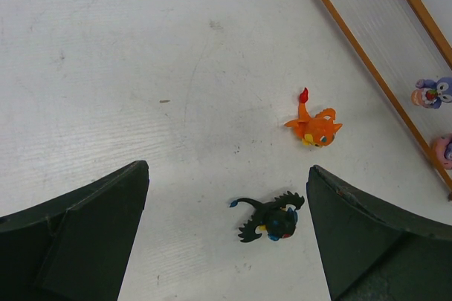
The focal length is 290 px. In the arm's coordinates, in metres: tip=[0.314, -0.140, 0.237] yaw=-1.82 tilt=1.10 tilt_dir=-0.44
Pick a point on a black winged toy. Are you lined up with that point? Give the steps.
Black winged toy: at (276, 218)
Spot straight below the gripper: (171, 180)
Gap right in the image ≈ 0.117 m
Gap up in the image ≈ -0.043 m
Image right, in the arm's axes = (cos(yaw), sin(yaw)) = (cos(-1.82), sin(-1.82)) = (-0.247, -0.969)
Image up, in the arm's axes = (-sin(yaw), cos(yaw)) = (0.969, -0.247)
Move = gap right × image right + gap up × image up = 0.117 × (-0.247, -0.969) + (-0.043) × (0.969, -0.247) = (-0.071, -0.103) m
Target = tip + move = (0.314, -0.140) + (-0.071, -0.103) = (0.243, -0.243) m
Distance to move = √((-0.071)² + (-0.103)²) = 0.125 m
Lined up (within 0.02 m)? 0.125 ≥ 0.02, so no
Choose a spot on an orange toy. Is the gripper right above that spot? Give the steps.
Orange toy: at (316, 131)
Spot straight below the gripper: (171, 180)
Gap right in the image ≈ 0.171 m
Gap up in the image ≈ 0.064 m
Image right, in the arm's axes = (cos(yaw), sin(yaw)) = (cos(-1.82), sin(-1.82)) = (-0.247, -0.969)
Image up, in the arm's axes = (-sin(yaw), cos(yaw)) = (0.969, -0.247)
Move = gap right × image right + gap up × image up = 0.171 × (-0.247, -0.969) + 0.064 × (0.969, -0.247) = (0.020, -0.182) m
Target = tip + move = (0.314, -0.140) + (0.020, -0.182) = (0.334, -0.322) m
Distance to move = √(0.020² + (-0.182)²) = 0.183 m
Lined up (within 0.02 m)? 0.183 ≥ 0.02, so no
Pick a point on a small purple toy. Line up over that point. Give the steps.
Small purple toy: at (447, 90)
Spot straight below the gripper: (171, 180)
Gap right in the image ≈ 0.355 m
Gap up in the image ≈ 0.126 m
Image right, in the arm's axes = (cos(yaw), sin(yaw)) = (cos(-1.82), sin(-1.82)) = (-0.247, -0.969)
Image up, in the arm's axes = (-sin(yaw), cos(yaw)) = (0.969, -0.247)
Move = gap right × image right + gap up × image up = 0.355 × (-0.247, -0.969) + 0.126 × (0.969, -0.247) = (0.034, -0.375) m
Target = tip + move = (0.314, -0.140) + (0.034, -0.375) = (0.348, -0.515) m
Distance to move = √(0.034² + (-0.375)²) = 0.377 m
Lined up before the move (within 0.02 m)? 0.377 ≥ 0.02, so no
